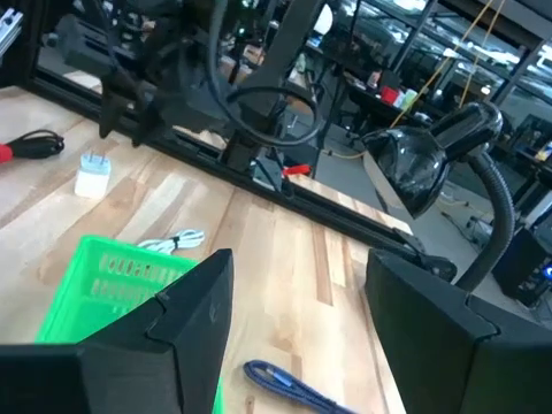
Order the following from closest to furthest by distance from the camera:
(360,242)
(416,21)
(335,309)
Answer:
(335,309)
(360,242)
(416,21)

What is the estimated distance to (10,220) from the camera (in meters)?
0.345

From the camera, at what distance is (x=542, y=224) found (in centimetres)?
330.1

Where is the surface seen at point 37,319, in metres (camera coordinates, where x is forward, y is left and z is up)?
(0.280, 0.181, -0.085)

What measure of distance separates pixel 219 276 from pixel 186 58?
28.5cm

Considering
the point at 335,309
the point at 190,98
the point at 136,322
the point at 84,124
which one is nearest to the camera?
the point at 136,322

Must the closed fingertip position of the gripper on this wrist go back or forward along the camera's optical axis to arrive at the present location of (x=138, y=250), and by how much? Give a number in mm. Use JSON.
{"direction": "forward", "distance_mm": 199}

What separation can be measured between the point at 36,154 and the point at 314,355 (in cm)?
38.8

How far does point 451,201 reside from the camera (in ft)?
14.072

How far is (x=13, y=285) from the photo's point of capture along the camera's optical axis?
0.964 ft

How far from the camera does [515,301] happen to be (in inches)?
117.34

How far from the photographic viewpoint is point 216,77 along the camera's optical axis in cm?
33.1

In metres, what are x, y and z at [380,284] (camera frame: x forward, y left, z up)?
(0.097, -0.027, -0.020)

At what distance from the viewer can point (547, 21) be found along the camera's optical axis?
11.735ft

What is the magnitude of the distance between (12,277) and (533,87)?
4.727 meters

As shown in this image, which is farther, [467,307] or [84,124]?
[84,124]

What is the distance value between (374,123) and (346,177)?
0.813m

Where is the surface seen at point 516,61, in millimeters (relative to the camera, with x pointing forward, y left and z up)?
(3755, -2440, 1473)

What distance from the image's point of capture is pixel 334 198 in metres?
0.726

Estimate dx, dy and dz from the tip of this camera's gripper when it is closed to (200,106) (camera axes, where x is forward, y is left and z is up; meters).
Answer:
(0.206, 0.073, 0.103)

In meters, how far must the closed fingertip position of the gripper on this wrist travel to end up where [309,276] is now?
0.391

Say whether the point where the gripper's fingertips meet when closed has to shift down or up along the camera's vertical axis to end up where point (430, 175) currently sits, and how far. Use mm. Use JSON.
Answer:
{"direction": "up", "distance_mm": 56}

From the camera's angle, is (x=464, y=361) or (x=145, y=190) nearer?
(x=464, y=361)

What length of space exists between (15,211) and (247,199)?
1.040 feet

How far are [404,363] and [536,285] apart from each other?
141.63 inches

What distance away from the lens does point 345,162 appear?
3692 mm

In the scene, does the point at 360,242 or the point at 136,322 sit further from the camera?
the point at 360,242
